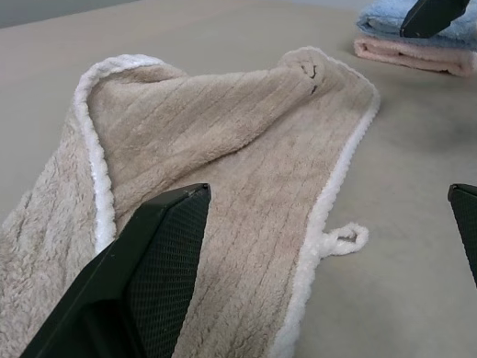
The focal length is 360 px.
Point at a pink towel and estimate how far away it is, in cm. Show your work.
Pixel: (454, 61)
Opposite edges: (353, 44), (472, 64)
Size in pixels = sqrt((472 - 353)^2 + (64 - 44)^2) = 121 px
Real size: about 15.3 cm
Distance = focal length * real size / size in pixels = 360 * 15.3 / 121 = 45.5 cm
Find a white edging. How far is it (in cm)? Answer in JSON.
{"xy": [313, 256], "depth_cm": 19.3}
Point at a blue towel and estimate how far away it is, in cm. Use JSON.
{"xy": [380, 19], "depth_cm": 44.9}
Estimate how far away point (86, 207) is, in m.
0.195
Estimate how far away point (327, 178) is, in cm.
24.8
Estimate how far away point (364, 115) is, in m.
0.326
